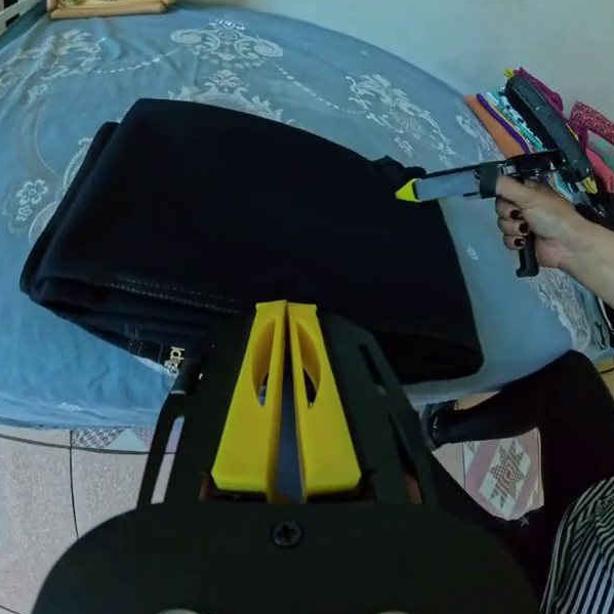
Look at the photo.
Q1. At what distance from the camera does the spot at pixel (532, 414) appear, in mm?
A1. 764 mm.

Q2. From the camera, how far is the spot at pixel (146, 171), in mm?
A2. 301 mm.

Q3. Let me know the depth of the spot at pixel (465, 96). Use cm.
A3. 118.0 cm.

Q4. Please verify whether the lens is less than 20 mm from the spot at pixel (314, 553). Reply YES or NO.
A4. NO.

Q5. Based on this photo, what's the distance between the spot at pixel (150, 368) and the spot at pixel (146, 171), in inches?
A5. 9.6 in.

